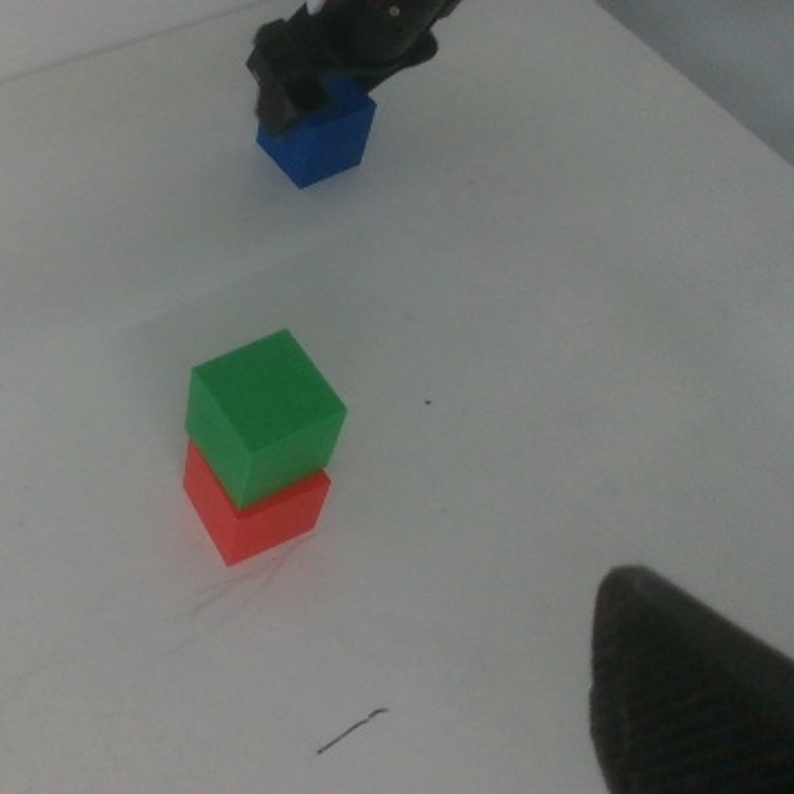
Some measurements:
gap fingertips the green cube:
32 centimetres.
